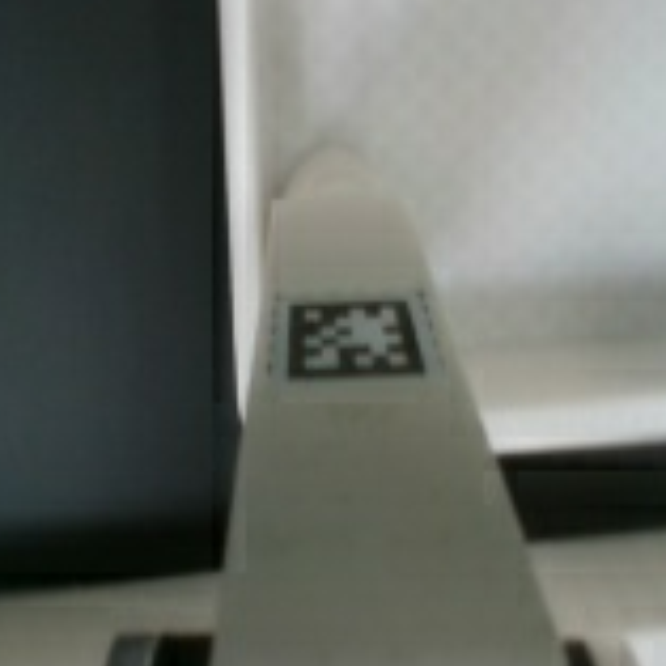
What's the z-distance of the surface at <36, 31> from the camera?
Maybe 17.6 centimeters.
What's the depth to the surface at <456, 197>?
The depth is 18.6 centimeters.
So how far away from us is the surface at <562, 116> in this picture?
Maybe 18.3 centimeters.
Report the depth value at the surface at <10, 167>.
18.3 centimeters from the camera.
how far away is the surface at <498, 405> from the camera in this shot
About 19.7 centimeters from the camera.
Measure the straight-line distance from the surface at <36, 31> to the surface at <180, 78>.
Somewhere around 3.8 centimeters.
